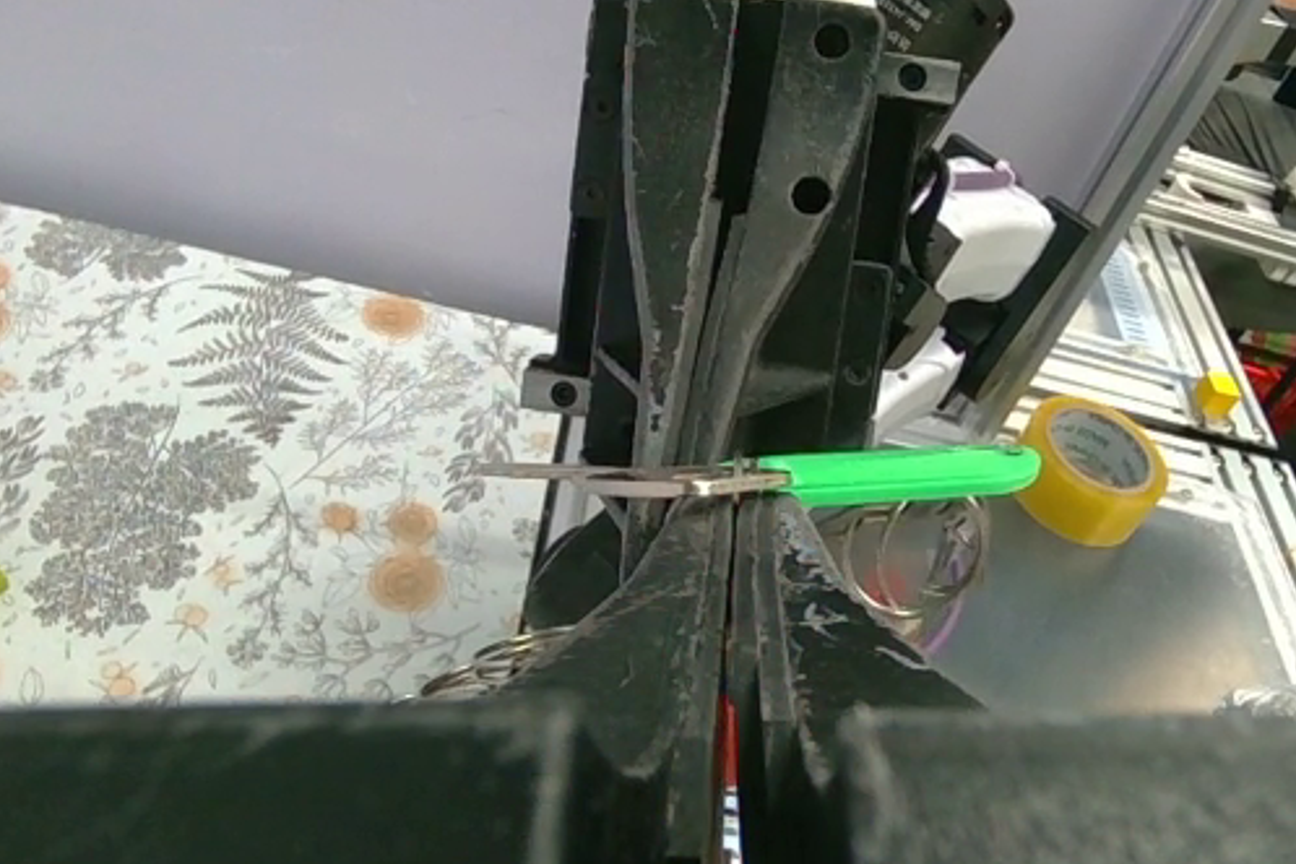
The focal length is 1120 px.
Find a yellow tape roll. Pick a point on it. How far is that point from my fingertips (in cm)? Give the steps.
Where the fingertips would meet: pixel (748, 515), depth ≈ 14.9 cm
Yellow tape roll: pixel (1094, 493), depth ≈ 76.5 cm
Forward = object depth − fingertip depth = 76.5 − 14.9 = 61.6 cm
Right of the fingertips ≈ 22.7 cm
Down from the fingertips ≈ 6.3 cm
Straight-line distance = √(forward² + right² + down²) = √(61.6² + 22.7² + 6.3²) = 66.0 cm
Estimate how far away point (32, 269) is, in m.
0.68
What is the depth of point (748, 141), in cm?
21.9
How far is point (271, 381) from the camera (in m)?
0.68
